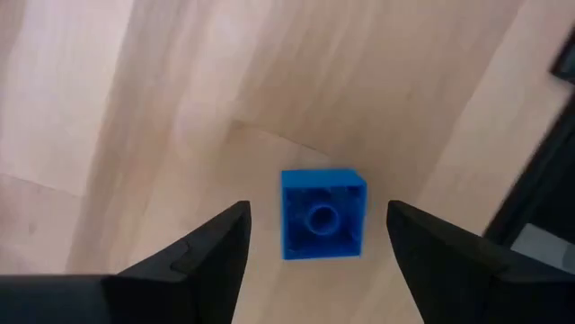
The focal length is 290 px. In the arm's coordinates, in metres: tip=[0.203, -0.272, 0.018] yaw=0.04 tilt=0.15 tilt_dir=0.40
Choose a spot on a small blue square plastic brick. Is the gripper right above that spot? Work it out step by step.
Small blue square plastic brick: pixel (324, 193)
Spot straight below the gripper: (314, 211)
Gap right in the picture ≈ 0.004 m
Gap up in the picture ≈ 0.005 m
Picture right, in the arm's axes = (cos(yaw), sin(yaw)) = (cos(0.04), sin(0.04)) = (0.999, 0.040)
Picture up, in the arm's axes = (-sin(yaw), cos(yaw)) = (-0.040, 0.999)
Move = gap right × picture right + gap up × picture up = 0.004 × (0.999, 0.040) + 0.005 × (-0.040, 0.999) = (0.004, 0.005) m
Goal = tip + move = (0.203, -0.272) + (0.004, 0.005) = (0.207, -0.267) m
Length of the move = √(0.004² + 0.005²) = 0.006 m
Lined up (within 0.02 m)? 0.006 < 0.02, so yes
